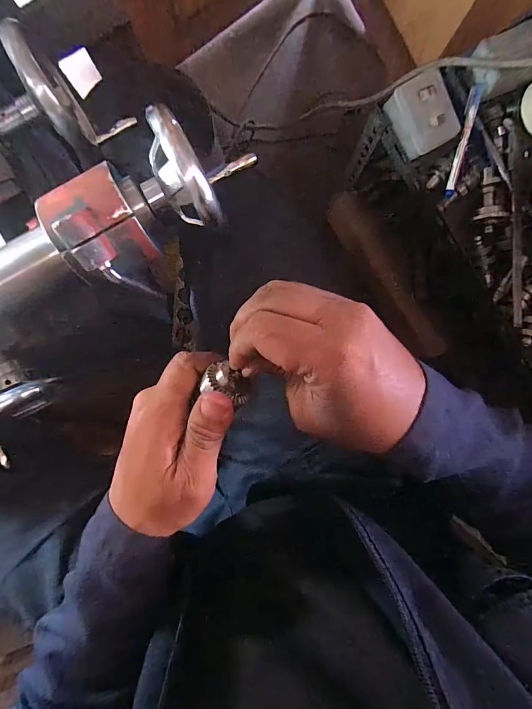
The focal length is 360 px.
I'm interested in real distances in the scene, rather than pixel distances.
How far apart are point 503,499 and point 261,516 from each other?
0.196 meters

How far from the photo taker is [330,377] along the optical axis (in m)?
0.181

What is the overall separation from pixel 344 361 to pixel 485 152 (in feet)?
1.696

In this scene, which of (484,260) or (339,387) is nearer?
(339,387)

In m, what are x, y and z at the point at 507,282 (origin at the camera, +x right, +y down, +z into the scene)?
(0.340, -0.101, 0.514)

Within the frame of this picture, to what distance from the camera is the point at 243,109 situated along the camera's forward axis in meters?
1.071

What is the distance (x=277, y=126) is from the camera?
3.495ft

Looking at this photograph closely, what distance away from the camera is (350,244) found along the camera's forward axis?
30.18 inches

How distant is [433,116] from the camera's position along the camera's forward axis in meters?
0.474

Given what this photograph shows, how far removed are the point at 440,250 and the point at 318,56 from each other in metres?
0.676

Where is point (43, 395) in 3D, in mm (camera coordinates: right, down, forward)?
(-273, 50, 449)

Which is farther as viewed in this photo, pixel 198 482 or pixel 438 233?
pixel 438 233

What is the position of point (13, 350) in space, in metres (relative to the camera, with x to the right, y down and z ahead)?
(-0.308, -0.005, 0.445)

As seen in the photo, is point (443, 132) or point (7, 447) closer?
point (7, 447)

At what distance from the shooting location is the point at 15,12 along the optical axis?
1.772 feet

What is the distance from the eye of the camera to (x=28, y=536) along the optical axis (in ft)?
1.205

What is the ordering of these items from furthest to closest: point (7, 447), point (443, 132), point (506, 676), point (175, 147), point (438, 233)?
point (438, 233) > point (443, 132) > point (7, 447) > point (175, 147) > point (506, 676)

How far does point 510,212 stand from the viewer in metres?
0.497

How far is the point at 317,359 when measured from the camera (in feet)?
0.592

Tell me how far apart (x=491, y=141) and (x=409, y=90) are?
0.145 metres

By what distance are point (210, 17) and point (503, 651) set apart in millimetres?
1292

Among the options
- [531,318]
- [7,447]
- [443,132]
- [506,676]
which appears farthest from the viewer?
[531,318]

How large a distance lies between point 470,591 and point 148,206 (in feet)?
1.097
